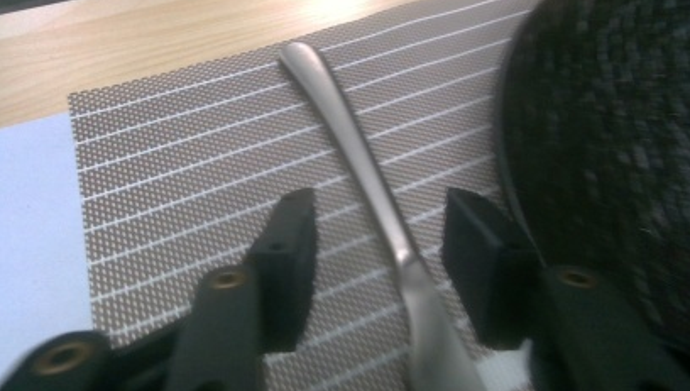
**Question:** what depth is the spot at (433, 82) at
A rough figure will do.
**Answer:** Approx. 158 millimeters

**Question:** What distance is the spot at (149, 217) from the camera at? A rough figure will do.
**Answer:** Approx. 131 millimeters

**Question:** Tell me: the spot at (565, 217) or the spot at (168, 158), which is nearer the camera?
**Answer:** The spot at (565, 217)

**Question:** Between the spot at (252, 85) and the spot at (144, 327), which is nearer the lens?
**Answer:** The spot at (144, 327)

